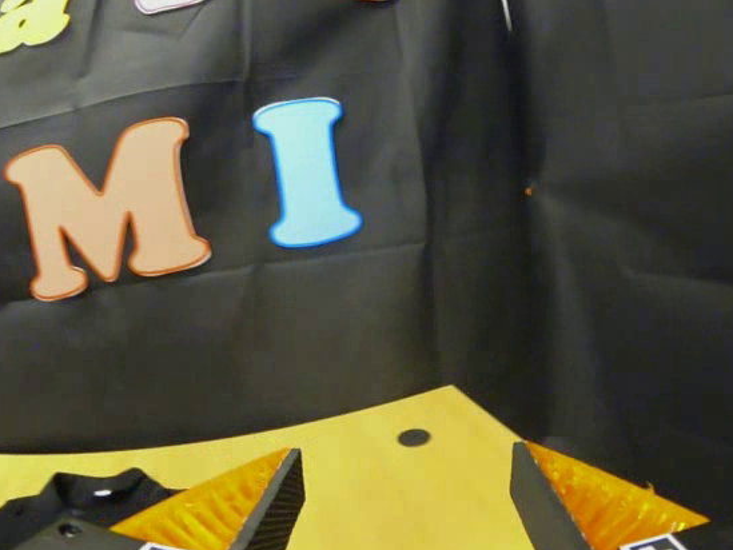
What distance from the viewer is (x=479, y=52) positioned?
0.789 m

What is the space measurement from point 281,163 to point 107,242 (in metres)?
0.329

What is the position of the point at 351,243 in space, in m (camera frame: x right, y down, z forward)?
(-0.025, -0.064, 0.767)

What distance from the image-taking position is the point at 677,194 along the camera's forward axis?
0.617 m

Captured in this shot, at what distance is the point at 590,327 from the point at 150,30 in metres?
1.101

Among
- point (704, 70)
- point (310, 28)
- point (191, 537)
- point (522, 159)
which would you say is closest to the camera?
point (191, 537)

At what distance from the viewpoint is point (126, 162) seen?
0.635m

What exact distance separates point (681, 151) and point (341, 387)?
0.785m

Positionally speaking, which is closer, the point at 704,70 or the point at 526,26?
the point at 704,70

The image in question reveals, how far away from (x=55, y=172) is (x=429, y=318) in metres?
0.755

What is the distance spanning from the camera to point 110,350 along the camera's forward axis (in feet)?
2.139

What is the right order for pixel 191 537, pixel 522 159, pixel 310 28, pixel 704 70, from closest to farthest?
pixel 191 537 → pixel 704 70 → pixel 310 28 → pixel 522 159

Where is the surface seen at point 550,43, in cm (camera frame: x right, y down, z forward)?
(38.3, -57.1, 76.4)

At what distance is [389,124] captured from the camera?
0.758 metres

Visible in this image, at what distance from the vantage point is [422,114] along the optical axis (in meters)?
0.755

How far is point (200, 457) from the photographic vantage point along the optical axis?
661 mm

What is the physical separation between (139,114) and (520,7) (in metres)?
0.817

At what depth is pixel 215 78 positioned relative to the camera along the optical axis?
2.163 ft

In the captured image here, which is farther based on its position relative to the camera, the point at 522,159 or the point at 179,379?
the point at 522,159

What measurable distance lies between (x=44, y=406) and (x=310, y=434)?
0.512 m

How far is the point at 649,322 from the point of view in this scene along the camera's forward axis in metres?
0.704

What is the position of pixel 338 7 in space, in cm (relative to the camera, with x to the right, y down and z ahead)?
(-6.1, -58.0, 69.5)
